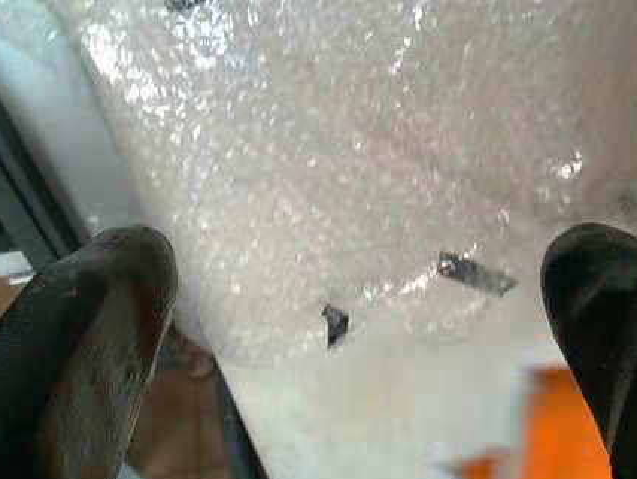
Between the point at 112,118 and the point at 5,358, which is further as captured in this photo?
the point at 112,118

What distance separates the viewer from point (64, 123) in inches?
34.80

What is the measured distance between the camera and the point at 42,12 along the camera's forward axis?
11.96 inches

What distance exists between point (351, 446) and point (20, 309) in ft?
2.164

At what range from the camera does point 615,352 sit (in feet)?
0.259

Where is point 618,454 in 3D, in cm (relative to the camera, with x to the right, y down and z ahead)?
(4.0, 2.9, 8.0)

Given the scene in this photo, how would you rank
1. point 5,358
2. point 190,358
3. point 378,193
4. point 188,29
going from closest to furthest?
point 5,358 < point 188,29 < point 378,193 < point 190,358

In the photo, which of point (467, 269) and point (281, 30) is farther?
point (467, 269)

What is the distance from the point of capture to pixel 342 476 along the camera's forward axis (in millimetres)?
758

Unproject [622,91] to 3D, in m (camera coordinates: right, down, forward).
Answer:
(0.174, -0.084, 0.339)

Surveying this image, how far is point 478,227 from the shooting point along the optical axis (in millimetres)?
375

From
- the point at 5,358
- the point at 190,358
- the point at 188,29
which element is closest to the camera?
the point at 5,358

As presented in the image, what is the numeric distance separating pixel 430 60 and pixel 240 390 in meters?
0.356

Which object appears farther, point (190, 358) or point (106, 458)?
point (190, 358)

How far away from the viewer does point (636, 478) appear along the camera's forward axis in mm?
77

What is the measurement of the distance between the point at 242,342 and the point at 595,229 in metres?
0.378

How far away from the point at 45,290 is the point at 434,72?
0.901 ft

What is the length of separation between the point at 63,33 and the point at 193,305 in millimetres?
200

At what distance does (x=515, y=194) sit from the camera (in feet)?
1.209

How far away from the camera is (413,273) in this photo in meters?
0.392

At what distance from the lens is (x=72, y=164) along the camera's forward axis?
93.0cm

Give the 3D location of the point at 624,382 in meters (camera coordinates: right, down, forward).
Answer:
(0.040, 0.019, 0.078)

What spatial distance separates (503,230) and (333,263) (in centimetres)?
11.0
